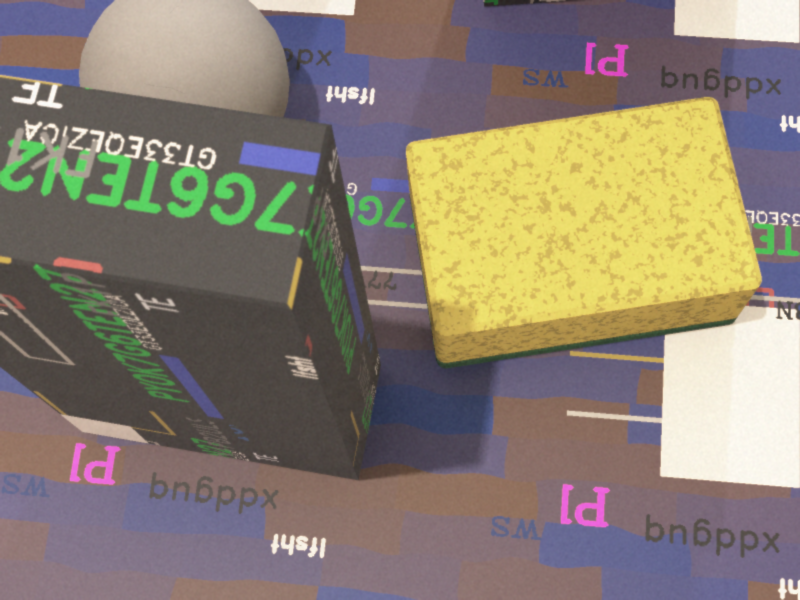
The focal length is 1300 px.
[INFO] the sponge at <580, 232> depth (from camera): 0.393 m
[INFO] the sponge at <580, 232> → the box at <184, 276> length: 0.177 m
[INFO] the point at <516, 227> z distance from camera: 0.394 m
[INFO] the box at <184, 276>/the point at <573, 214> farther from lens: The point at <573, 214>
